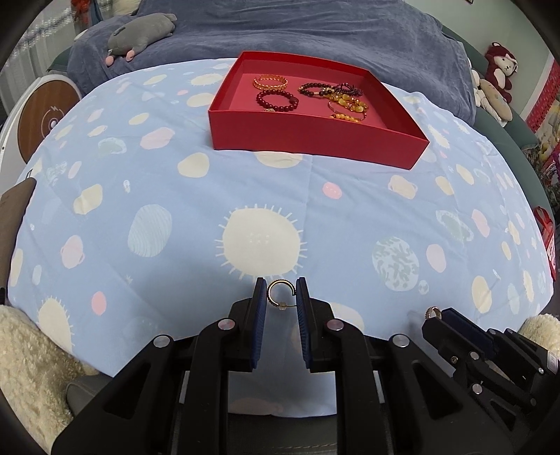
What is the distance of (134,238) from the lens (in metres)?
0.152

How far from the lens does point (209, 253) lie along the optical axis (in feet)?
0.509

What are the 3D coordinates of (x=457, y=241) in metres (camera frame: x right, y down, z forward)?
(0.205, 0.016, 0.187)

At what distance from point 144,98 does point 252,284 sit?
36.1 cm

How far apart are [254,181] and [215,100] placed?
9.5 centimetres

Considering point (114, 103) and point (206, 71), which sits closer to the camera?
point (114, 103)

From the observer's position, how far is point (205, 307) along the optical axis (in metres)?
0.135

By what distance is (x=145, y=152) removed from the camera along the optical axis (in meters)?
0.202

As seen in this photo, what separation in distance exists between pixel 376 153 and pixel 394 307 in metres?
0.161

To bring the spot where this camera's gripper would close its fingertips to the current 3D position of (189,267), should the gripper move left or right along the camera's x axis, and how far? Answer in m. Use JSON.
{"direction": "left", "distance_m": 0.067}

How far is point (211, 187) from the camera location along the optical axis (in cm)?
18.5

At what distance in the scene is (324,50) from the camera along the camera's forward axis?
0.663m

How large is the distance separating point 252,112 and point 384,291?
18.9cm

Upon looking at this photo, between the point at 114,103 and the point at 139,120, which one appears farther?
the point at 114,103

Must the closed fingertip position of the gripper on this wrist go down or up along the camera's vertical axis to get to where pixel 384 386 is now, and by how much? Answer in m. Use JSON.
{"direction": "down", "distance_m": 0.027}

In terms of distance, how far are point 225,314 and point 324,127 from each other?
181mm

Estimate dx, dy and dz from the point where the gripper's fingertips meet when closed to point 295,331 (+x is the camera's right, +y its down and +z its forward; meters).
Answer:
(0.011, 0.036, 0.004)

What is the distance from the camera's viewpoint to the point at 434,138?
0.291m

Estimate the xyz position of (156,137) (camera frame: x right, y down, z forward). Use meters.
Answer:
(-0.151, -0.110, 0.216)

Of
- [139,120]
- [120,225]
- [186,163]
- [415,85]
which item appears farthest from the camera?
[415,85]

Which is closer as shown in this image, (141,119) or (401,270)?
(401,270)

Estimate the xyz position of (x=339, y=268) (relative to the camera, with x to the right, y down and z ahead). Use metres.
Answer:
(0.046, 0.032, 0.160)

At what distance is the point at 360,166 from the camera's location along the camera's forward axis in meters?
0.220

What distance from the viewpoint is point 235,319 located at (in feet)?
0.282

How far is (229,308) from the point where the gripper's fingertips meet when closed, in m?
0.041

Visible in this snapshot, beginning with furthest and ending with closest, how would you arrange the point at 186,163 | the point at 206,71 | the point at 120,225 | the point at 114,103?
the point at 206,71
the point at 114,103
the point at 186,163
the point at 120,225

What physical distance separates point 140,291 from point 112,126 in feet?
0.887
